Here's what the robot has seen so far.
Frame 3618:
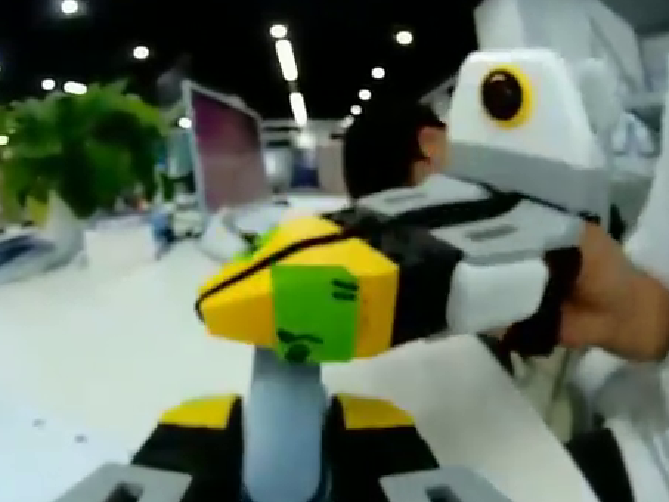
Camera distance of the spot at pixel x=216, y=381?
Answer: It's 14.5 centimeters away.
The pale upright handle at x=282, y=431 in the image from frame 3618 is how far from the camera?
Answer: That's 6.9 centimeters.
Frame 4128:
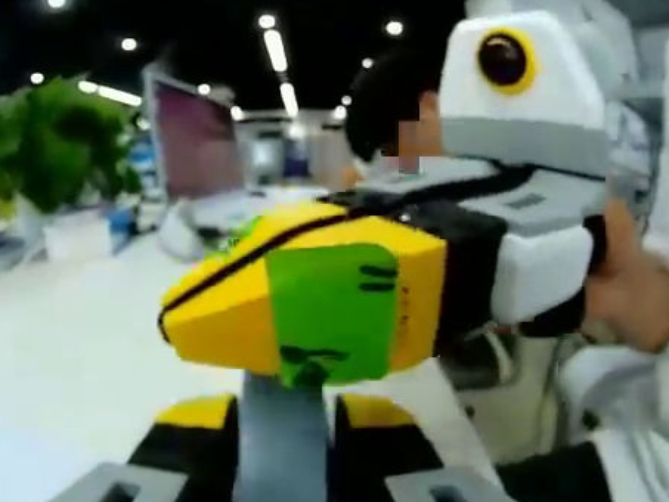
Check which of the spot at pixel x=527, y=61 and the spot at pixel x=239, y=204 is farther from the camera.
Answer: The spot at pixel x=239, y=204 lies farther out.
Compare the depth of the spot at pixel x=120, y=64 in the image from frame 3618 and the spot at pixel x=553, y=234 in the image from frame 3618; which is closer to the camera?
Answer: The spot at pixel x=553, y=234 in the image from frame 3618.
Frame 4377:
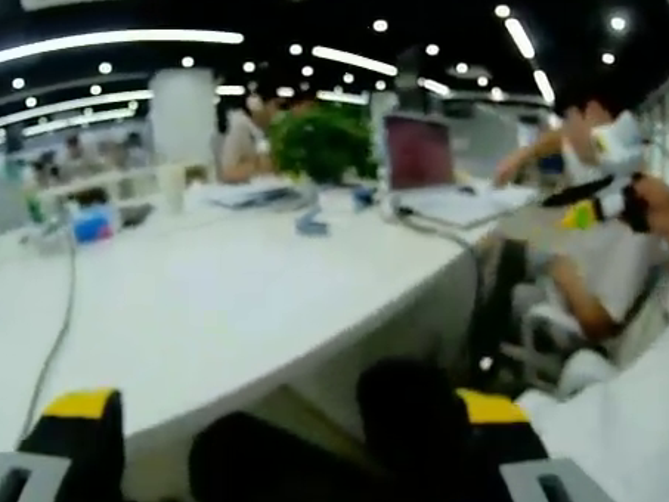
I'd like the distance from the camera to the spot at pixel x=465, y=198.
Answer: I'd estimate 94.4 centimeters.
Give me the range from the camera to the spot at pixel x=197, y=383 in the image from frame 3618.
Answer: It's 14.1 centimeters away.
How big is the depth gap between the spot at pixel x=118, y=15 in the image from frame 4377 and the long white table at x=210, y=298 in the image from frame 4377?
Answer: Something like 184.9 centimeters.
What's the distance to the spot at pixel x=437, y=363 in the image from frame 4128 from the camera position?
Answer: It's about 16.2 centimeters away.
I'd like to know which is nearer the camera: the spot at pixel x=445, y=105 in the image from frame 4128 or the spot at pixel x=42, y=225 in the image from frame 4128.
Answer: The spot at pixel x=445, y=105 in the image from frame 4128 is in front.
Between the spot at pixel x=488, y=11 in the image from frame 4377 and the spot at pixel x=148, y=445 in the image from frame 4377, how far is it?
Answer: 492.5 centimeters or so.
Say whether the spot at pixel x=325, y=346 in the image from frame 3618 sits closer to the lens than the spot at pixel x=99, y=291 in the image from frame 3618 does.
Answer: Yes
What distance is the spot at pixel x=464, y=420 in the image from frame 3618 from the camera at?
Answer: About 12.2 centimeters.
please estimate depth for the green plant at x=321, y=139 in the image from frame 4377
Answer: Looks like 80.0 centimeters.
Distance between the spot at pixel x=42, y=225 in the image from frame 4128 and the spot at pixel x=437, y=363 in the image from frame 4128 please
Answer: Somewhere around 49.0 centimeters.
